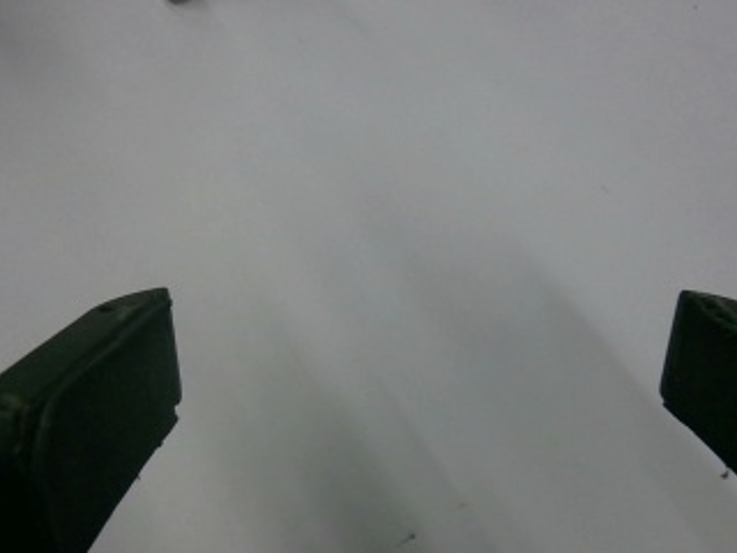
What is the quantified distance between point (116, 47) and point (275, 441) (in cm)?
18.2

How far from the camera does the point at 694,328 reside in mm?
81

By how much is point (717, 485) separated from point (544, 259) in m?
0.090

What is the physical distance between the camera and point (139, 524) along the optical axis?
0.142 m

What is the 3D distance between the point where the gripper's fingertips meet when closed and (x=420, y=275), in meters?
0.068

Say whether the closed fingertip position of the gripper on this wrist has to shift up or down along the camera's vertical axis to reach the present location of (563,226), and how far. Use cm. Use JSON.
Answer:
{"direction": "up", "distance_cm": 2.5}

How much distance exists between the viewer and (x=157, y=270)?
175 millimetres

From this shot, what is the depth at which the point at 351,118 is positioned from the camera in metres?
0.208

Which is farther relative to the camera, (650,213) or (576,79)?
(576,79)

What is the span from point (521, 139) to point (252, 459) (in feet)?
0.525

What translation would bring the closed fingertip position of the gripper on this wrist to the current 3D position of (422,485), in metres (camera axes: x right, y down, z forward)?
(0.006, 0.056, 0.038)

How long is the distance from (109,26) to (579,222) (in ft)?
0.717

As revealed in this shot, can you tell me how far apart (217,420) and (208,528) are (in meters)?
0.030

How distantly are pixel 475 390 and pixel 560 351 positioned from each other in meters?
0.034

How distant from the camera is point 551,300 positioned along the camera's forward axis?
6.99 inches

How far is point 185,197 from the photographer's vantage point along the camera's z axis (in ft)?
0.617

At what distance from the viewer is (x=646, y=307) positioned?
17.8cm

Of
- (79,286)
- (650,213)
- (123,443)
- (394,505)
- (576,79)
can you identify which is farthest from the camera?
(576,79)

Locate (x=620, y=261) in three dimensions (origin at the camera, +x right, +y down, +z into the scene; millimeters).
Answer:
(95, -6, 186)

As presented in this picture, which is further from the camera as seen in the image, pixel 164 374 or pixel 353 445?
pixel 353 445

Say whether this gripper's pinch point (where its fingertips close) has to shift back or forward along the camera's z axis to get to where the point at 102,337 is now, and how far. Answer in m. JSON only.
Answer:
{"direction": "back", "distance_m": 0.044}

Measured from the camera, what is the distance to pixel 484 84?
0.721 ft

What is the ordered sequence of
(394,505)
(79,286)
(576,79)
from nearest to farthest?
(394,505), (79,286), (576,79)

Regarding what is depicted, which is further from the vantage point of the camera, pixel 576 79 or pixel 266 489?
pixel 576 79

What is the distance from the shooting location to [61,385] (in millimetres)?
59

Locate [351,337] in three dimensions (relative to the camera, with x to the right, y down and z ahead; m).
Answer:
(-0.006, 0.020, 0.168)

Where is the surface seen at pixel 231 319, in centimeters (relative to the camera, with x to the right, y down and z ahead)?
(-4.6, 1.4, 16.9)
